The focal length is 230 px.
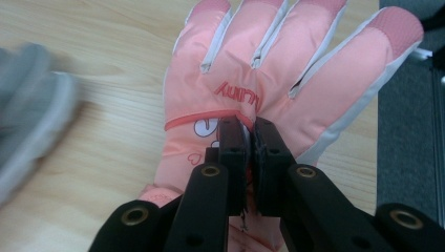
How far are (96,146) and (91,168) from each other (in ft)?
0.055

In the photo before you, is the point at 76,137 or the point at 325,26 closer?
the point at 325,26

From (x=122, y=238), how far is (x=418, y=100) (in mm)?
1227

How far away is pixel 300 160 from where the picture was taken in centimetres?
11.4

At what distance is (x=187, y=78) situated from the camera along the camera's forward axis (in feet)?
0.440

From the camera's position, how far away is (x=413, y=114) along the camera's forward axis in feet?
2.986

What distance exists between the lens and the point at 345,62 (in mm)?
106

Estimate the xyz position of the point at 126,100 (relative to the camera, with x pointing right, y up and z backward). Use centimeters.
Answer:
(-7.9, 2.1, -18.9)

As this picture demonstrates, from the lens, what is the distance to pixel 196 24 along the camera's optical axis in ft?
0.504

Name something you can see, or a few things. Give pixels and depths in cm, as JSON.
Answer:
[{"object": "pink glove", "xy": [273, 89], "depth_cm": 12.0}]

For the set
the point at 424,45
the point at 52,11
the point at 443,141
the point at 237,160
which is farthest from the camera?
the point at 424,45

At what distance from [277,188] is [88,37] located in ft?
0.735

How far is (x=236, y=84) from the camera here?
0.121m

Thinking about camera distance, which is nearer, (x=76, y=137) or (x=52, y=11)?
(x=76, y=137)

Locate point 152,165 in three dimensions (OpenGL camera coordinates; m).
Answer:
(-0.051, -0.029, -0.169)

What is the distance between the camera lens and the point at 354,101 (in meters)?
0.103

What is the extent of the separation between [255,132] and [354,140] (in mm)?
127

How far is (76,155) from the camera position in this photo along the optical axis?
169 mm
